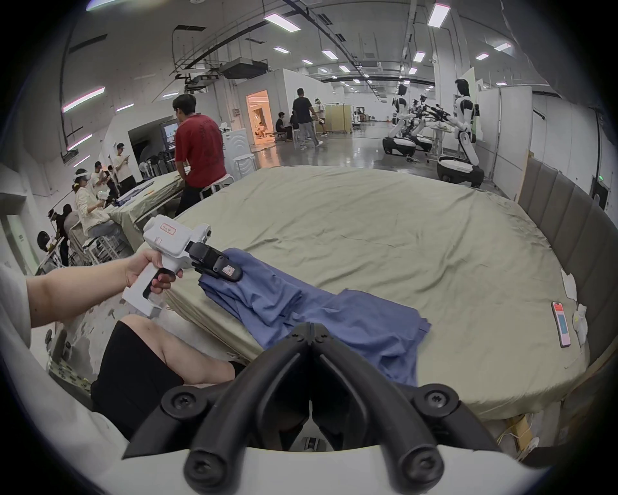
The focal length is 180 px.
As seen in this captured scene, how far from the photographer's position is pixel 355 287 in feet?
1.304

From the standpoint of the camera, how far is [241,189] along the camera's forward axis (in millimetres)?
1036

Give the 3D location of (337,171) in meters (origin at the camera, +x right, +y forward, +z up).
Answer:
(0.180, 1.083, 0.475)

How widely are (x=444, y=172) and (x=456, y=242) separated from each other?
7.574 ft

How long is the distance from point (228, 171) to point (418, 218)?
2.772 metres

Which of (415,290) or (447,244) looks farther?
(447,244)

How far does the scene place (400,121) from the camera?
2920mm

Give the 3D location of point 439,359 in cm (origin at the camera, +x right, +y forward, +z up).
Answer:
(24.1, 23.9, -20.6)

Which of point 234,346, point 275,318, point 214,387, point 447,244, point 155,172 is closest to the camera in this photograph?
point 214,387

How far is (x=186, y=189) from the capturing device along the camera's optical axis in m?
1.409

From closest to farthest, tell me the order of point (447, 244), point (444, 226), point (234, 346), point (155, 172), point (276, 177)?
point (234, 346)
point (447, 244)
point (444, 226)
point (276, 177)
point (155, 172)

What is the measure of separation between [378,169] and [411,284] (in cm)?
282.9

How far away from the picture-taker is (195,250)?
0.312 metres

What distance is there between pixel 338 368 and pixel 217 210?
931 mm

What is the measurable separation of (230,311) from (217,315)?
0.179 feet

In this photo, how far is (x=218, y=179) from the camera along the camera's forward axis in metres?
1.437

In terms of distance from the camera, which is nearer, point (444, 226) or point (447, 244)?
point (447, 244)

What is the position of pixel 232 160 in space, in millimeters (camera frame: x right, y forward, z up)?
(-1181, 2468, 1344)

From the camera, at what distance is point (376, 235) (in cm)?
54.0

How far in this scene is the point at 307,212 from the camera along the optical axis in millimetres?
691

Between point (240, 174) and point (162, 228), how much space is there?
255.6 cm

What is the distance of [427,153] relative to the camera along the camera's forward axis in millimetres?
3626

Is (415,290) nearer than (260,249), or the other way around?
(415,290)
